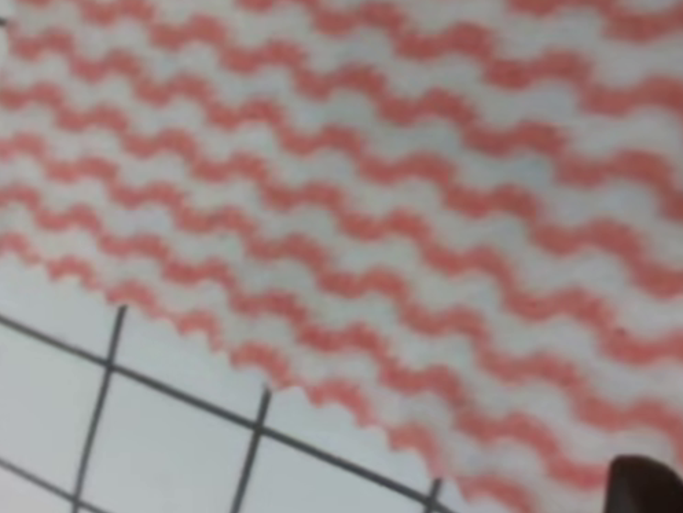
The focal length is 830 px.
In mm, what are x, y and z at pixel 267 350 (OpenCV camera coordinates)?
(-18, 22, 199)

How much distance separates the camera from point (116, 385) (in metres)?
0.22

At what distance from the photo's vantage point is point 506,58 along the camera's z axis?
177 mm

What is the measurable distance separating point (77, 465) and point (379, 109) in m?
0.13

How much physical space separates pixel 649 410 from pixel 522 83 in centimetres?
7.1

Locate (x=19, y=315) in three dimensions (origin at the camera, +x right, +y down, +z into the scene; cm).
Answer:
(-8.9, 1.6, 23.2)

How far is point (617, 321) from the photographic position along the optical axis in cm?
16.8

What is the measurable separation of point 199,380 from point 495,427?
7.6 cm

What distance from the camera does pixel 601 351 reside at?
0.17 metres

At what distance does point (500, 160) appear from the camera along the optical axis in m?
0.18

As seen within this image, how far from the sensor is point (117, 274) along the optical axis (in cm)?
21.6

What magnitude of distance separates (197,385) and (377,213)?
0.07 m

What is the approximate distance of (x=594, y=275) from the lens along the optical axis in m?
0.17

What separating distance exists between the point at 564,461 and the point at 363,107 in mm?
88

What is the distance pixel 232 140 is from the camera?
202 mm

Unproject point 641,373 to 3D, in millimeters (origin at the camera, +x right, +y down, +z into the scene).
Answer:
(60, 23, 166)

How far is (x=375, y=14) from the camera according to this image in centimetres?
18.8

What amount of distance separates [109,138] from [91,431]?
0.08m
